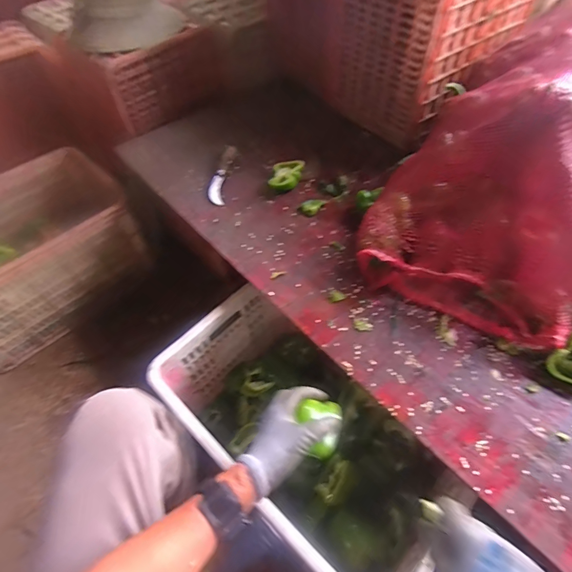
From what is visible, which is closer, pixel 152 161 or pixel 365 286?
pixel 365 286

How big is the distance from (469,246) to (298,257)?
29.9 centimetres

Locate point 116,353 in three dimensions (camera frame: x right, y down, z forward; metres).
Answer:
(-0.493, 0.196, 1.065)

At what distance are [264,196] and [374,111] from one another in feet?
1.27

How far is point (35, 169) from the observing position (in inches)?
50.80

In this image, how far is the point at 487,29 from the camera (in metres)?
0.82

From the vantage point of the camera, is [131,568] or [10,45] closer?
[131,568]

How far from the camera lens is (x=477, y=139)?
0.61 metres

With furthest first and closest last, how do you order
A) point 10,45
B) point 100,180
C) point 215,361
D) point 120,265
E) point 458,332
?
1. point 10,45
2. point 100,180
3. point 120,265
4. point 215,361
5. point 458,332

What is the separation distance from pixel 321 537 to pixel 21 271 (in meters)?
0.87

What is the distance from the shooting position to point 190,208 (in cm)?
78.0

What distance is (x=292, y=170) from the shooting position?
2.651 ft

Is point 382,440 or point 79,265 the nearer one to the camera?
point 382,440

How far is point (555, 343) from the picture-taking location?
1.710ft

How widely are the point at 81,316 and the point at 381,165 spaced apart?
93.1 centimetres

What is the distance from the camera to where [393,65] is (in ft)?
2.69

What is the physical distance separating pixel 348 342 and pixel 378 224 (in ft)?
0.68

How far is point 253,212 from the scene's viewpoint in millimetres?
782

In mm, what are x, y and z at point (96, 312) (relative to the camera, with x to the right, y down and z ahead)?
(-548, 76, 1056)

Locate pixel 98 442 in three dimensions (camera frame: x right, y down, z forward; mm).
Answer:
(-203, 169, 395)

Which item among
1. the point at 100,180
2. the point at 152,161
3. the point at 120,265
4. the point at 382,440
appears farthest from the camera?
the point at 100,180

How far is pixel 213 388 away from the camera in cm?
84.3

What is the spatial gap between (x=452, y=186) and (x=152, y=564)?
67.6 cm
